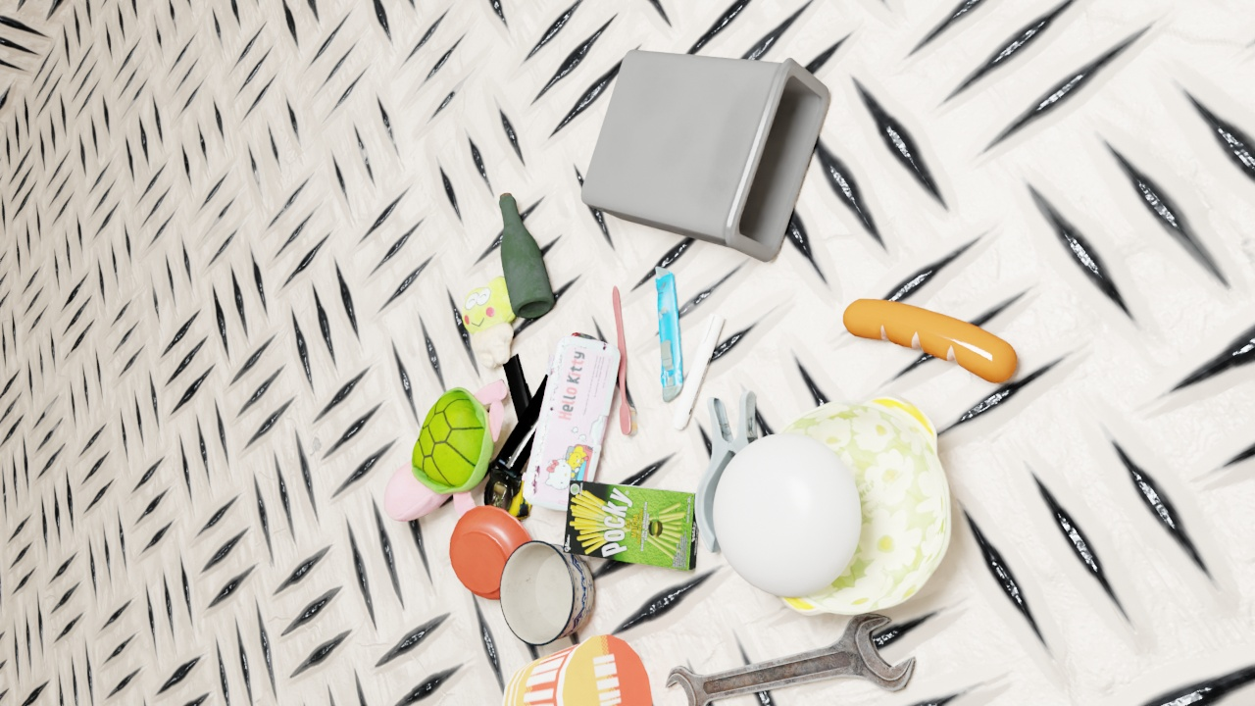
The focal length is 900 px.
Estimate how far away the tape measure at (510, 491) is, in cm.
111.6
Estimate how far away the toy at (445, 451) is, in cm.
115.7
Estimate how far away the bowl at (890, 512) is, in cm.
82.4
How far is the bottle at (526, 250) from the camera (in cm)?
115.3
